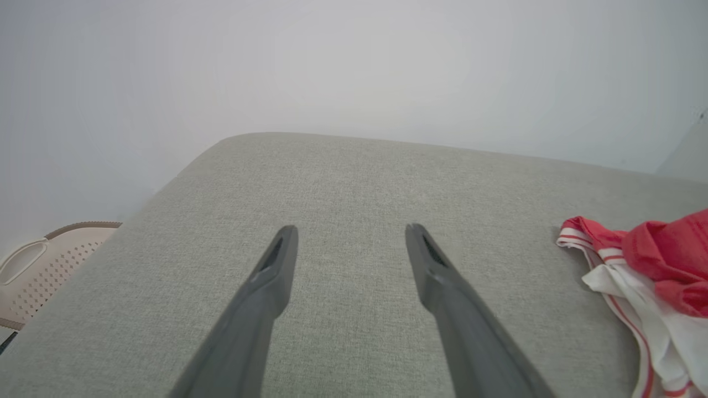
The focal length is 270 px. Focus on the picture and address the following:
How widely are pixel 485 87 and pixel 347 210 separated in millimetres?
434

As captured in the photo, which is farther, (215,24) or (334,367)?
(215,24)

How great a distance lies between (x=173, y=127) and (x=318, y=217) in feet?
1.701

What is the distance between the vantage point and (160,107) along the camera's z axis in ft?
1.909

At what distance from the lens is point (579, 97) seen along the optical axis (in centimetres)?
54.0

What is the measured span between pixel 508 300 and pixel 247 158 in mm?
361

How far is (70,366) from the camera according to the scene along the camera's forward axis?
16.7 cm

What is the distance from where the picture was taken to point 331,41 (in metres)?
0.501

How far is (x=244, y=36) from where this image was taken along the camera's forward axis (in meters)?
0.504

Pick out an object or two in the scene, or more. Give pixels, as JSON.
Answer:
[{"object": "garment", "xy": [652, 265]}, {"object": "basket", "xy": [38, 265]}]

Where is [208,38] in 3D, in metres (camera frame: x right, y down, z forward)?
(-0.275, -0.291, 0.508)

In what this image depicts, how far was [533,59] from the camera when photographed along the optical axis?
50.7cm

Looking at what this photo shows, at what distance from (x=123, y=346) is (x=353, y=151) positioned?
0.336 metres

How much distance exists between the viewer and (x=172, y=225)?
0.276 m

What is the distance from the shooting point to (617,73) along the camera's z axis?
0.510 metres

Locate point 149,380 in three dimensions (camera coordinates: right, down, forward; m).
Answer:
(-0.130, 0.124, 0.164)

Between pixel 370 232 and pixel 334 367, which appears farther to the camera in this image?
pixel 370 232

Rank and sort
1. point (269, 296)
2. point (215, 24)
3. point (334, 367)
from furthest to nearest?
point (215, 24) > point (334, 367) > point (269, 296)
